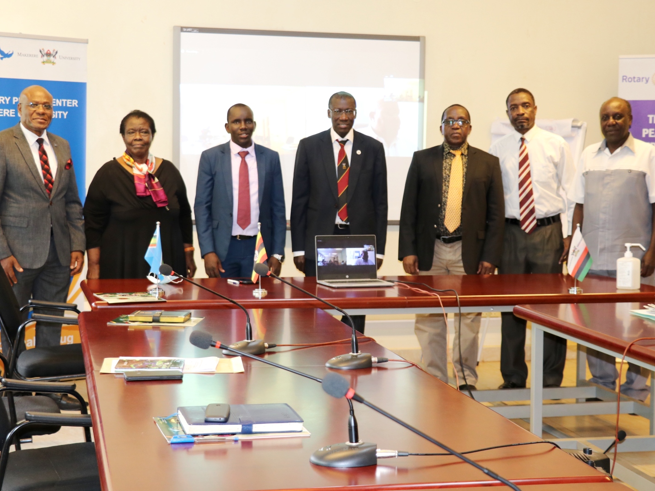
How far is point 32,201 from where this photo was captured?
405 centimetres

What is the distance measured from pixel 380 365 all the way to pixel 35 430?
1.03 meters

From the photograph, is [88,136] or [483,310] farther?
[88,136]

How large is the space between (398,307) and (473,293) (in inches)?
16.4

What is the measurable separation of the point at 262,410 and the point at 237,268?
2.82 meters

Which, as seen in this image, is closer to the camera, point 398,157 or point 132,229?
point 132,229

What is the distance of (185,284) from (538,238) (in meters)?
2.22

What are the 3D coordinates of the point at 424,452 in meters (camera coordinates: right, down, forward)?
(0.19, 0.41, 1.40)

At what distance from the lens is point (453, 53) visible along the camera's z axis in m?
5.72

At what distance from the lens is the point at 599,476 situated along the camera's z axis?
4.26 feet

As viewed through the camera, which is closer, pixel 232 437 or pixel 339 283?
pixel 232 437

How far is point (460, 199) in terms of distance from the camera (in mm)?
4374

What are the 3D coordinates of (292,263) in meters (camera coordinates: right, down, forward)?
(-0.29, 0.15, 5.65)

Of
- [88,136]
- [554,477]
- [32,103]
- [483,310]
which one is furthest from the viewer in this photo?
[88,136]

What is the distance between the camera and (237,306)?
125 inches

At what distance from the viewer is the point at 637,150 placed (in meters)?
4.40

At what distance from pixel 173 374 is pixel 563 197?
337 cm

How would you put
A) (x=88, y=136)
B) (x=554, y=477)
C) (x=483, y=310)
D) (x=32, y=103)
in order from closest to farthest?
(x=554, y=477), (x=483, y=310), (x=32, y=103), (x=88, y=136)

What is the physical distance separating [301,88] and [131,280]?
7.96ft

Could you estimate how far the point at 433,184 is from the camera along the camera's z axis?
14.5ft

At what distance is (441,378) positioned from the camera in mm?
4439

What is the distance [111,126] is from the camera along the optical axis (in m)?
5.23

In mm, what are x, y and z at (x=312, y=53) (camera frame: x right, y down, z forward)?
(-116, -1514, 5511)
